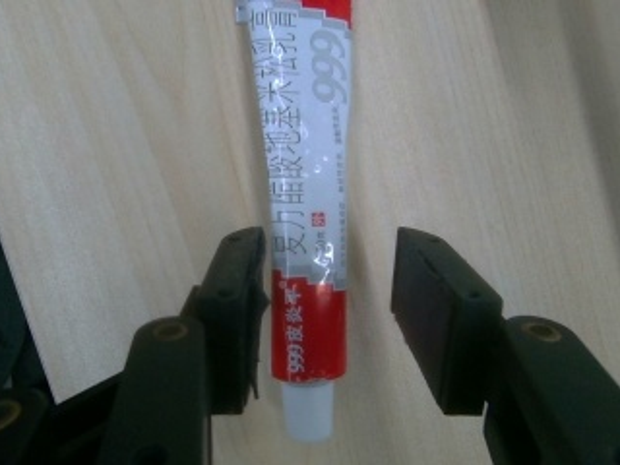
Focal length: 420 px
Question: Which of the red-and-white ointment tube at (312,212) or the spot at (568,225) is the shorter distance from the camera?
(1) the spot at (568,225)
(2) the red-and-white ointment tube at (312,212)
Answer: 2

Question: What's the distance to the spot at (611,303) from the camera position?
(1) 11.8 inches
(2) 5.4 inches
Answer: 2

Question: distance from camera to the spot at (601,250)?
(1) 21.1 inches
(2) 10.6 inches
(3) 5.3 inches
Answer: 3

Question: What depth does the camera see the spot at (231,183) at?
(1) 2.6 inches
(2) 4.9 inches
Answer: 2

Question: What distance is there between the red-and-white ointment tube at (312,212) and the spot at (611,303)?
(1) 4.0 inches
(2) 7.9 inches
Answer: 1

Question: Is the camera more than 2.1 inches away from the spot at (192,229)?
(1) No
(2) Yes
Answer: 2

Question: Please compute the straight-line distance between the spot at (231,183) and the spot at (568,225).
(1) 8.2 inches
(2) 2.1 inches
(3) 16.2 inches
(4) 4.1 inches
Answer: 4

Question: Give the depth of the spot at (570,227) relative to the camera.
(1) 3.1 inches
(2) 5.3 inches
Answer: 2

